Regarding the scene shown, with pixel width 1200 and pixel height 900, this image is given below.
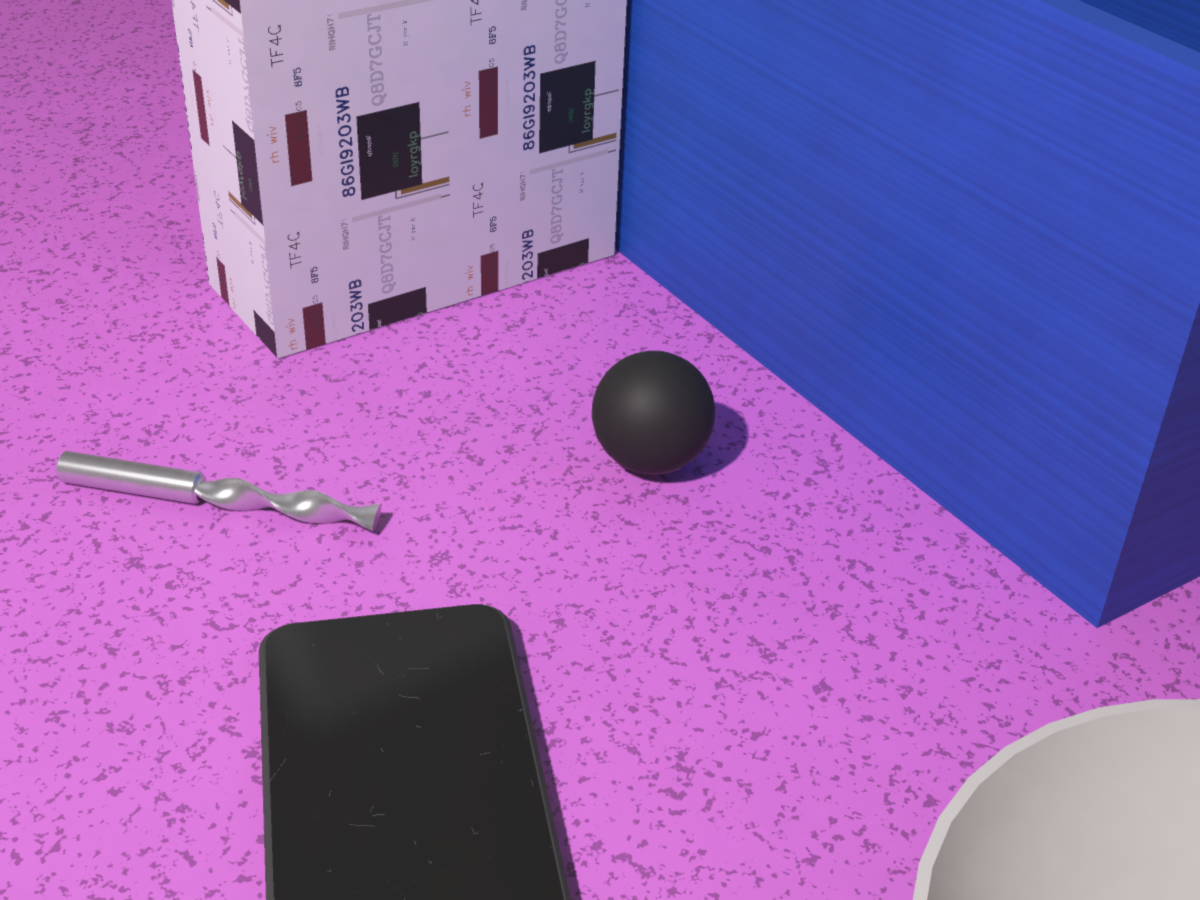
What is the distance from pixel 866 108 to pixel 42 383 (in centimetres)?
30.1

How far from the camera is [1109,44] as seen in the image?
394mm

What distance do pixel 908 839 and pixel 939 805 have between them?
0.050 feet

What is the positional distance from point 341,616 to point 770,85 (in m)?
0.228

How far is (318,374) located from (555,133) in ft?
0.422

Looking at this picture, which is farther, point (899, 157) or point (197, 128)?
point (197, 128)

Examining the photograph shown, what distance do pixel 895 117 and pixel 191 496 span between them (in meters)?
0.250

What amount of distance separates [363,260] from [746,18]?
0.532 feet

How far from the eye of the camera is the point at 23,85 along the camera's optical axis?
74.8 centimetres

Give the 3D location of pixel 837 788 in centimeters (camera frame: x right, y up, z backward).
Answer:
(6.3, -9.0, -40.8)

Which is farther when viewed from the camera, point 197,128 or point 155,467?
point 197,128

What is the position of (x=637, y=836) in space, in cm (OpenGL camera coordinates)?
(1.0, -9.9, -39.3)

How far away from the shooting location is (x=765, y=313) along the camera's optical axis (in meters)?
0.561

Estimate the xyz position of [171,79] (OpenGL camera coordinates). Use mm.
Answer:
(-212, 184, -760)

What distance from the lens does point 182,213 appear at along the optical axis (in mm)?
650

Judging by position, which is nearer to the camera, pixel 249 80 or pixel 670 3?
pixel 249 80

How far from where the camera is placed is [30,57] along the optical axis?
775 mm

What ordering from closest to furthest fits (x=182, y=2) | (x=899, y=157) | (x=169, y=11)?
(x=899, y=157) < (x=182, y=2) < (x=169, y=11)

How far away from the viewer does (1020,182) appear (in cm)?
43.5

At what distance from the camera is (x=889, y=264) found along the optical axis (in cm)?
49.4

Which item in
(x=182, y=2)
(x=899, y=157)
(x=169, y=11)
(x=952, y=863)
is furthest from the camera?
(x=169, y=11)

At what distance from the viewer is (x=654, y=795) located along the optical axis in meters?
0.404

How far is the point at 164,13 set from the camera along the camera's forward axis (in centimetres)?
82.9
